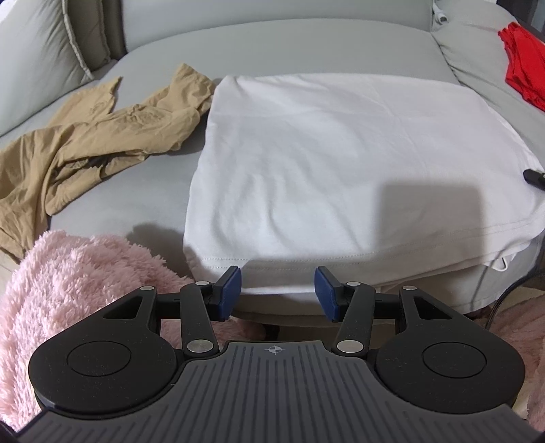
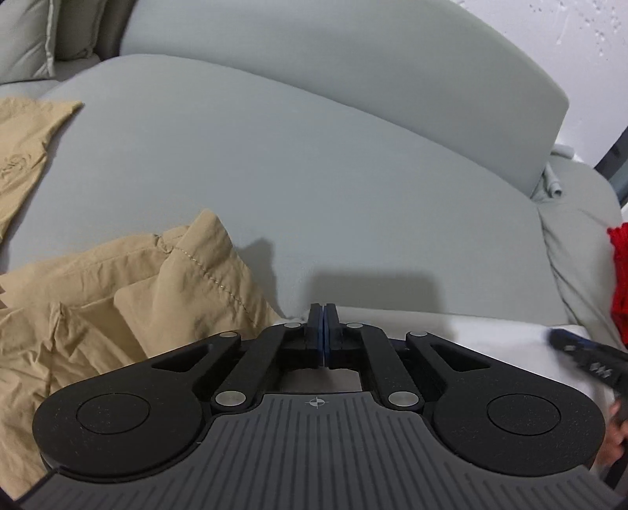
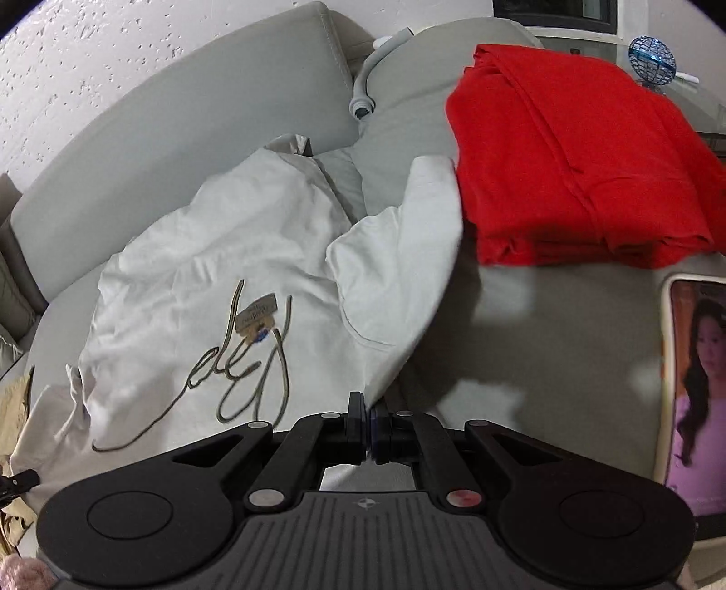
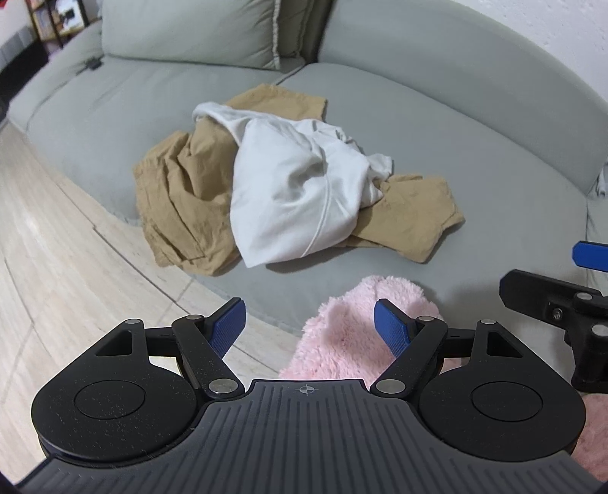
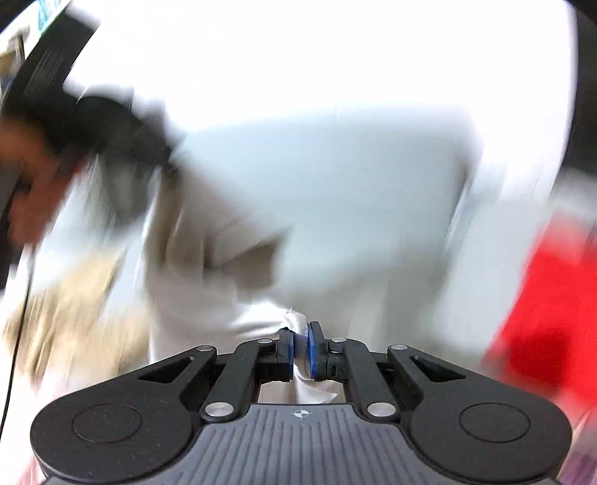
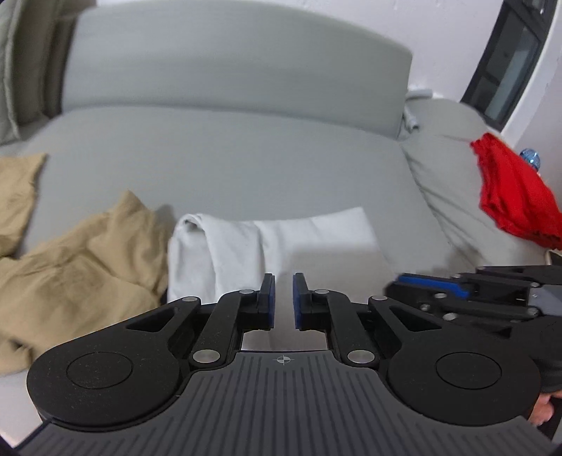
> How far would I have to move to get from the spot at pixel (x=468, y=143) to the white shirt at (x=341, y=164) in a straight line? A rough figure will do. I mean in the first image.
16 cm
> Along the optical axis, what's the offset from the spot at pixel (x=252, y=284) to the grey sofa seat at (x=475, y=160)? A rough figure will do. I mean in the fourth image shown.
15 cm
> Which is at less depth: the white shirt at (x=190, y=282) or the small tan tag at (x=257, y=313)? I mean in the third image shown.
The small tan tag
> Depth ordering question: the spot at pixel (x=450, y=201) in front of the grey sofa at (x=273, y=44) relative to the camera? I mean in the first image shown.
Yes
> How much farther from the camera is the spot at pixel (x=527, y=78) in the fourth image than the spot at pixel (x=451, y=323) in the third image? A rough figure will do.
23 cm
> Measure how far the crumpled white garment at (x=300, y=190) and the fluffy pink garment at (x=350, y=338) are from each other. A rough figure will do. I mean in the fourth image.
16 cm
